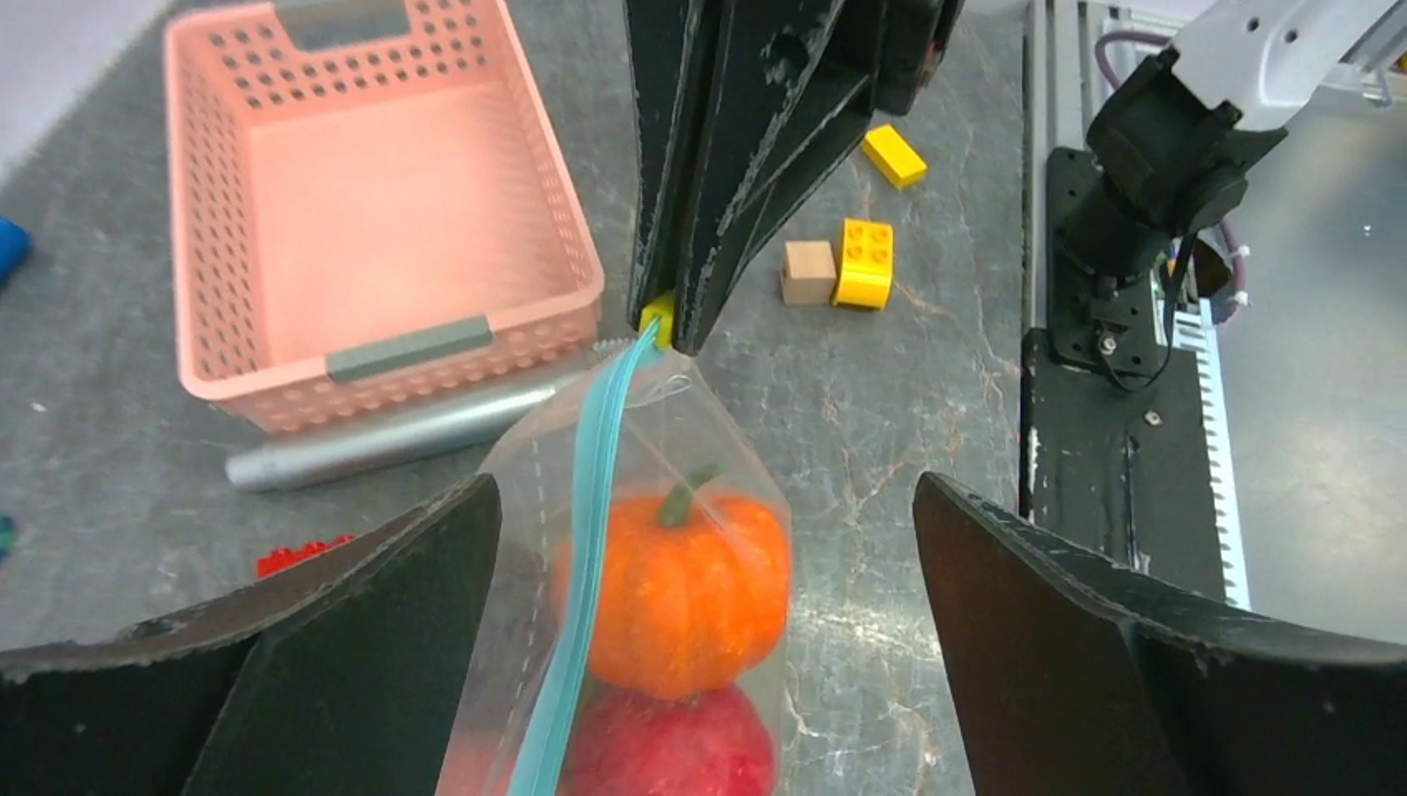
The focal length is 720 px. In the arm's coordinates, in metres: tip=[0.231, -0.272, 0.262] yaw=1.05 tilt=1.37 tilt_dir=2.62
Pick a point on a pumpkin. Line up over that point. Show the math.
Pumpkin: pixel (696, 579)
Spot straight below the gripper: (702, 586)
Error right in the image ≈ -0.002 m
Error up in the image ≈ 0.001 m
Image right, in the arm's axes = (cos(yaw), sin(yaw)) = (cos(1.05), sin(1.05)) = (0.498, 0.867)
Image up, in the arm's axes = (-sin(yaw), cos(yaw)) = (-0.867, 0.498)
Move = error right × image right + error up × image up = -0.002 × (0.498, 0.867) + 0.001 × (-0.867, 0.498) = (-0.002, -0.001) m
Goal = tip + move = (0.231, -0.272) + (-0.002, -0.001) = (0.229, -0.273) m
Distance to move = √((-0.002)² + (-0.001)²) = 0.002 m
Lined up before the move (within 0.02 m)? 0.002 < 0.02, so yes
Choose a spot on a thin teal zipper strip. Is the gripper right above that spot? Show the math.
Thin teal zipper strip: pixel (603, 407)
Spot straight below the gripper: (702, 586)
Error right in the image ≈ -0.023 m
Error up in the image ≈ 0.020 m
Image right, in the arm's axes = (cos(yaw), sin(yaw)) = (cos(1.05), sin(1.05)) = (0.498, 0.867)
Image up, in the arm's axes = (-sin(yaw), cos(yaw)) = (-0.867, 0.498)
Move = error right × image right + error up × image up = -0.023 × (0.498, 0.867) + 0.020 × (-0.867, 0.498) = (-0.029, -0.010) m
Goal = tip + move = (0.231, -0.272) + (-0.029, -0.010) = (0.202, -0.282) m
Distance to move = √((-0.029)² + (-0.010)²) = 0.031 m
Lined up (within 0.02 m)? 0.031 ≥ 0.02, so no
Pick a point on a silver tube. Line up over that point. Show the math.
Silver tube: pixel (314, 456)
Spot straight below the gripper: (702, 586)
Error right in the image ≈ -0.210 m
Error up in the image ≈ 0.102 m
Image right, in the arm's axes = (cos(yaw), sin(yaw)) = (cos(1.05), sin(1.05)) = (0.498, 0.867)
Image up, in the arm's axes = (-sin(yaw), cos(yaw)) = (-0.867, 0.498)
Move = error right × image right + error up × image up = -0.210 × (0.498, 0.867) + 0.102 × (-0.867, 0.498) = (-0.193, -0.131) m
Goal = tip + move = (0.231, -0.272) + (-0.193, -0.131) = (0.038, -0.403) m
Distance to move = √((-0.193)² + (-0.131)²) = 0.233 m
Lined up before the move (within 0.02 m)? 0.233 ≥ 0.02, so no
